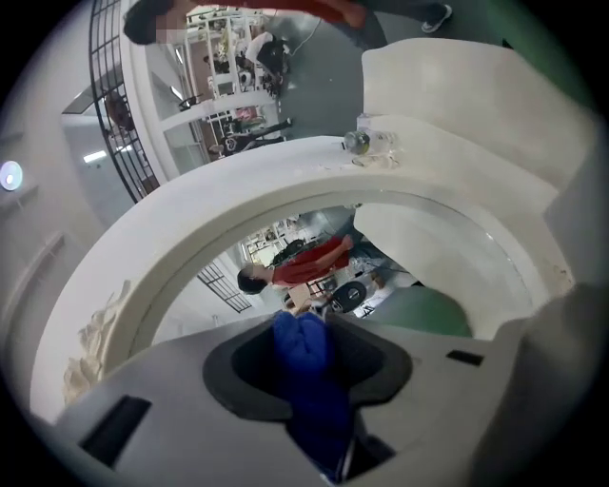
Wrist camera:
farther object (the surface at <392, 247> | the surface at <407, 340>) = surface at <392, 247>
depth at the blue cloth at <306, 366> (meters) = 0.075
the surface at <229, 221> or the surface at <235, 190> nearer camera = surface at <229, 221>
